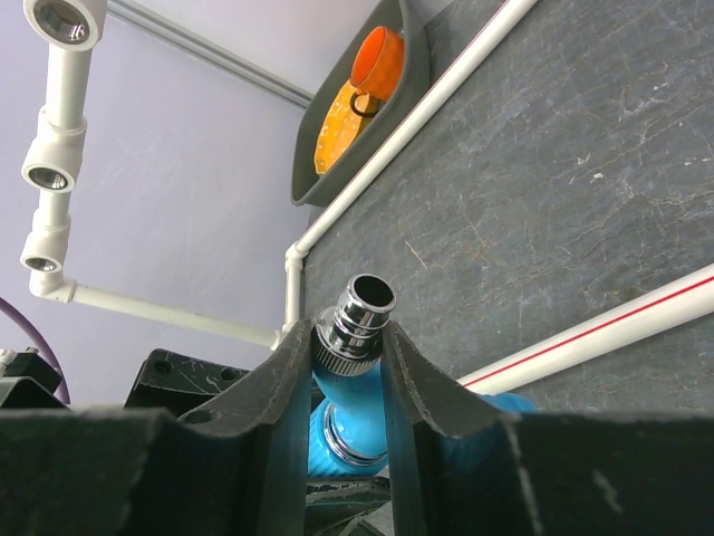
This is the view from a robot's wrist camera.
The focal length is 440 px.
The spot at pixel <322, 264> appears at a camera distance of 76.3 centimetres.
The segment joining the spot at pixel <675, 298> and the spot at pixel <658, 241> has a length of 5.7 centimetres.
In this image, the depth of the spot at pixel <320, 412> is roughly 17.5 centimetres.
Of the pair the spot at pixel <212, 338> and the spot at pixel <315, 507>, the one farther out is the spot at pixel <212, 338>.
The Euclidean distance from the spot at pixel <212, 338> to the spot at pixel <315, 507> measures 72.0 centimetres.
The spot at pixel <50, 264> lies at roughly 47.2 centimetres from the camera.
